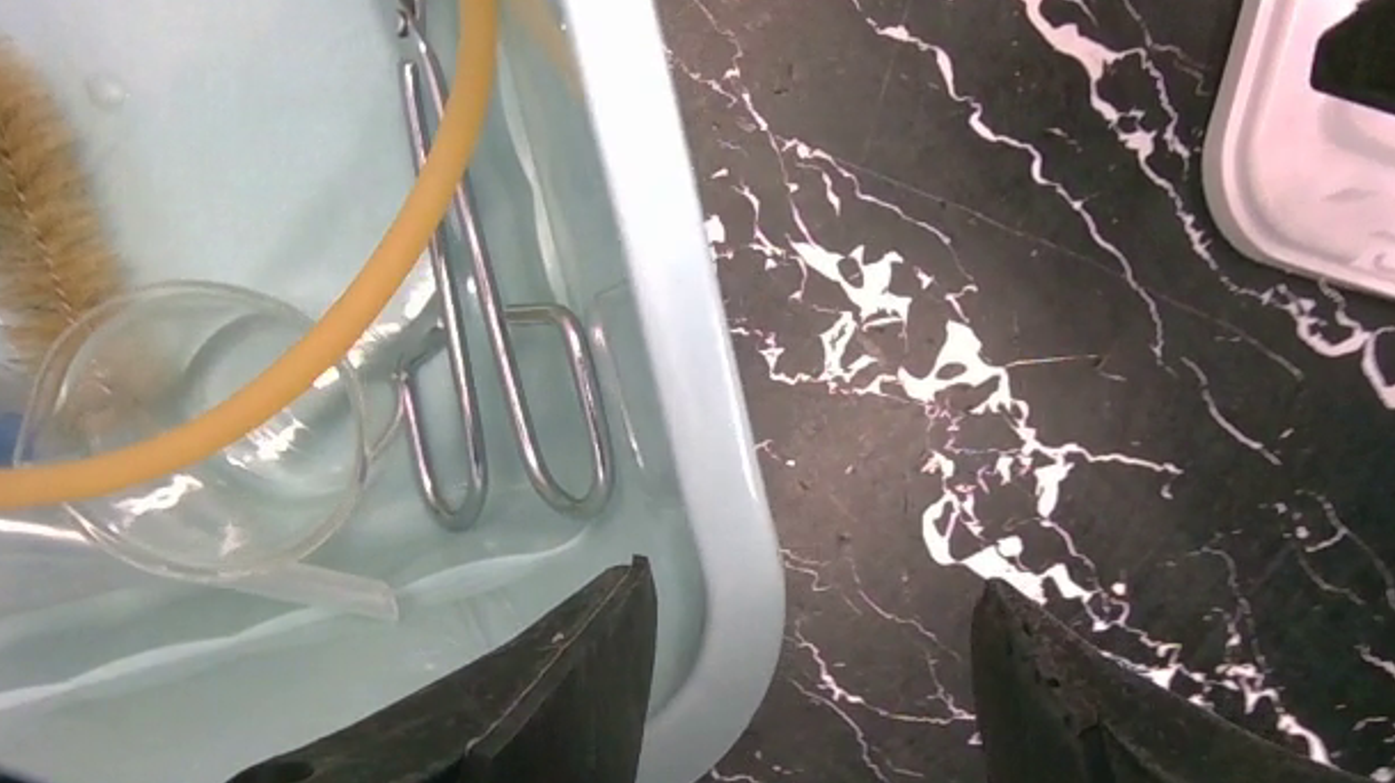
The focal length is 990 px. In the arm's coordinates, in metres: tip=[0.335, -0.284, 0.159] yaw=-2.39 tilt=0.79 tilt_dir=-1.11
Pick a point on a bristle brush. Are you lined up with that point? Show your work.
Bristle brush: at (17, 209)
Where the gripper would land, going straight down: (675, 471)
Error right in the image: about -0.152 m
Error up in the image: about 0.066 m
Image right, in the arm's axes = (cos(yaw), sin(yaw)) = (cos(-2.39), sin(-2.39)) = (-0.731, -0.683)
Image up, in the arm's axes = (-sin(yaw), cos(yaw)) = (0.683, -0.731)
Move = error right * image right + error up * image up = -0.152 * (-0.731, -0.683) + 0.066 * (0.683, -0.731) = (0.156, 0.056) m
New position = tip + move = (0.335, -0.284) + (0.156, 0.056) = (0.491, -0.228) m
Length of the move = sqrt(0.156^2 + 0.056^2) = 0.166 m
Lined up (within 0.02 m)? 0.166 >= 0.02, so no
